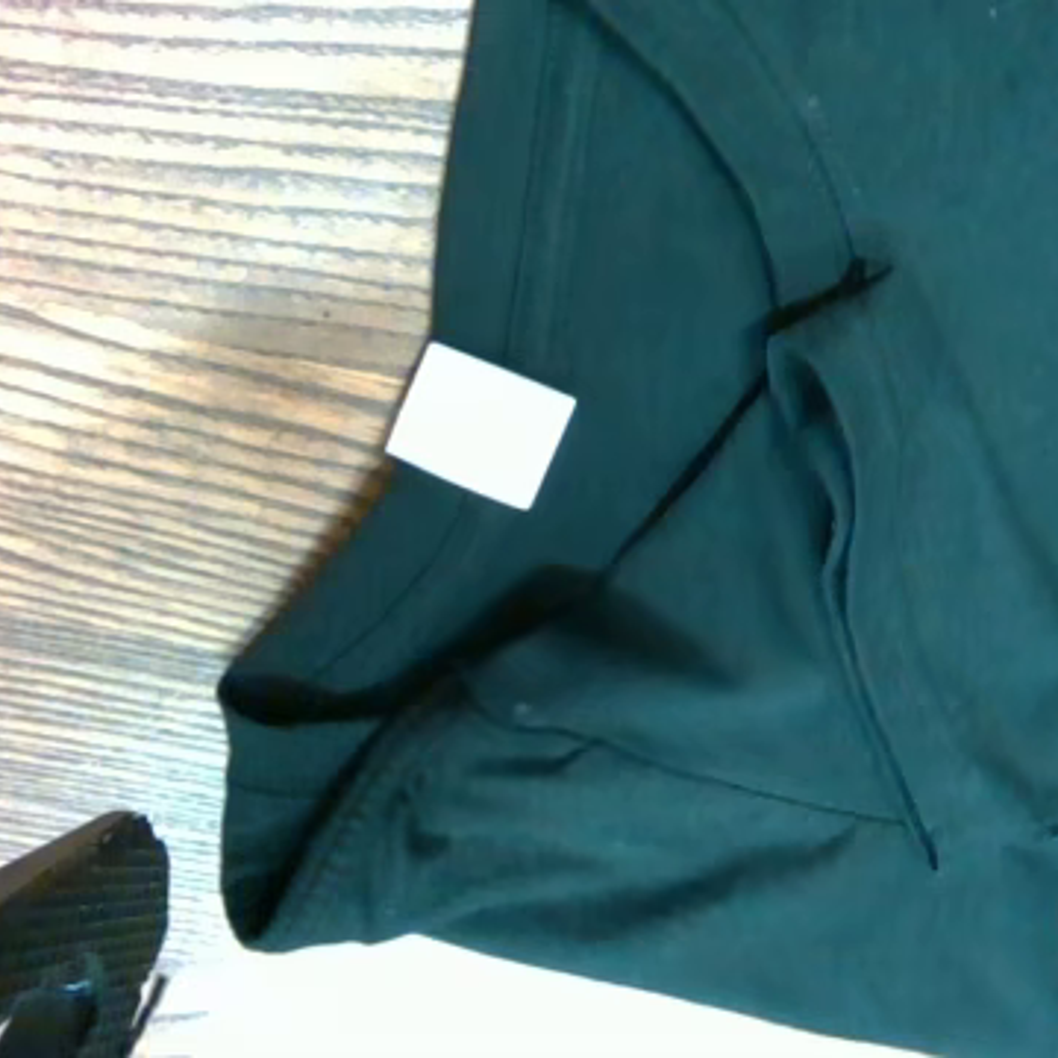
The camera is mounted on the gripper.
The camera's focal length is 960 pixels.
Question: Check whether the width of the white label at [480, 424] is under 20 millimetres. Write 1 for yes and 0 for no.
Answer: 0

